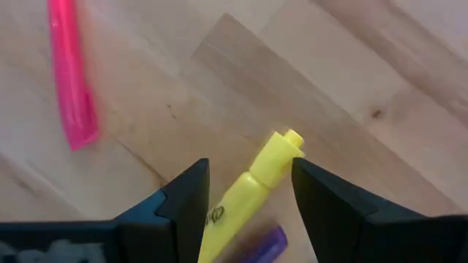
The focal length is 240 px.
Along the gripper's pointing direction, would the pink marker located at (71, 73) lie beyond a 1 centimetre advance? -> Yes.
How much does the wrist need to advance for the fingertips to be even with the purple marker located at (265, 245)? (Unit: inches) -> Around 0.2 inches.
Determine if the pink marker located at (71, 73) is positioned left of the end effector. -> Yes.
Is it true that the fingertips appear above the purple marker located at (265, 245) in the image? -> Yes.
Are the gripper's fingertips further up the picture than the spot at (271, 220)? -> Yes.
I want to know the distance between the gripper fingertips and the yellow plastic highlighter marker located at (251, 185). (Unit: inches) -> Around 0.6 inches.
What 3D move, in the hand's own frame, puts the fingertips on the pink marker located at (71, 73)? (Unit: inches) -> 3.6 inches left; 1.6 inches up; 1.0 inches forward.
